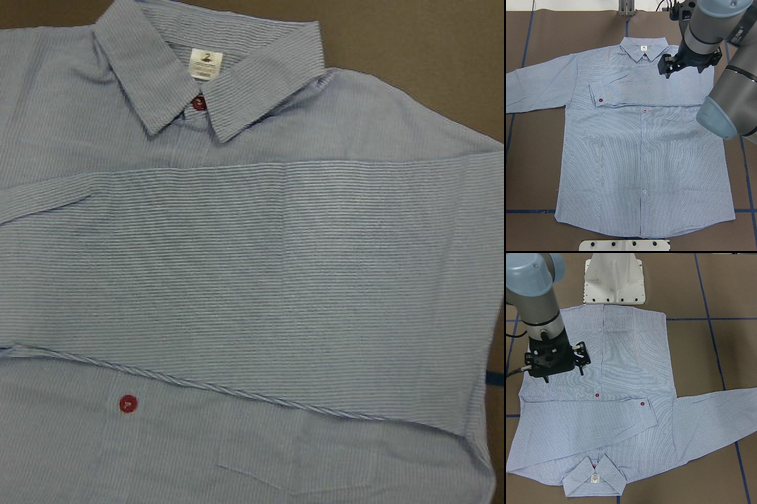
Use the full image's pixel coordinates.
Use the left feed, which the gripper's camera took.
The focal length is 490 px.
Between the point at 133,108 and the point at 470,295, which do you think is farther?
the point at 133,108

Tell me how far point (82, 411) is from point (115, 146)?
203 millimetres

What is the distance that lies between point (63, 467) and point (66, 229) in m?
0.175

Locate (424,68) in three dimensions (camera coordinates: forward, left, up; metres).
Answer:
(0.398, -0.142, 0.151)

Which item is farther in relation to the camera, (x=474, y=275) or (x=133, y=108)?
(x=133, y=108)

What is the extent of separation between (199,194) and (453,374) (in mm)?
230

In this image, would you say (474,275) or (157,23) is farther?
(157,23)

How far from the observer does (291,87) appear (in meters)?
0.386

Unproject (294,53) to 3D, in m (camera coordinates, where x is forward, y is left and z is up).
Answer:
(0.388, -0.034, 0.158)

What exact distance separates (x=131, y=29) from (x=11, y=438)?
0.328 meters

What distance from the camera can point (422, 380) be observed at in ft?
1.150

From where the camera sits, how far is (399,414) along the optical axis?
34.9 cm

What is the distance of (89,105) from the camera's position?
391mm

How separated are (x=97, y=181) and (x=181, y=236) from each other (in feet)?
0.262

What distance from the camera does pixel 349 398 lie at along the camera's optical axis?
352 millimetres

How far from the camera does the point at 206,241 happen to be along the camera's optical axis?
37.3 cm

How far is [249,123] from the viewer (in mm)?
383

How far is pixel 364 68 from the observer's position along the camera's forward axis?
1.307 feet

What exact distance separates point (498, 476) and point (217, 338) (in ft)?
0.748

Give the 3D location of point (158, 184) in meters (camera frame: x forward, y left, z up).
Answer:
(0.377, 0.072, 0.053)

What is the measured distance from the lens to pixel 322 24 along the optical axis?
1.325ft
